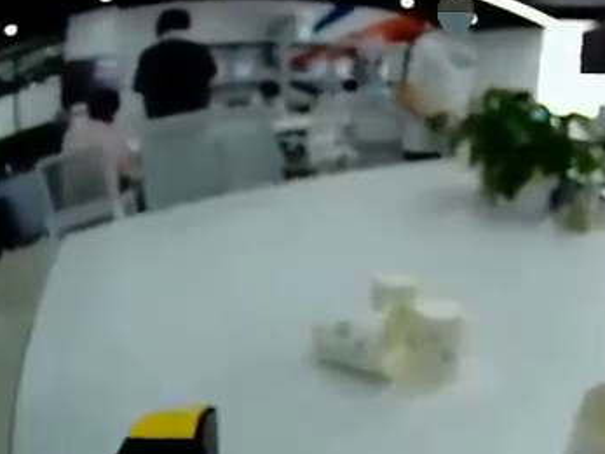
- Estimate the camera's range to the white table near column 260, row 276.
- 61.3 centimeters
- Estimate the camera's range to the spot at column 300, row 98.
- 511.6 centimeters
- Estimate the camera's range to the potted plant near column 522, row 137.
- 65.7 centimeters
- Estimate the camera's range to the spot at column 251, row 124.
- 116.8 centimeters
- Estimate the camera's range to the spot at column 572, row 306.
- 42.5 centimeters
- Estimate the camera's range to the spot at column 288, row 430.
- 31.8 centimeters
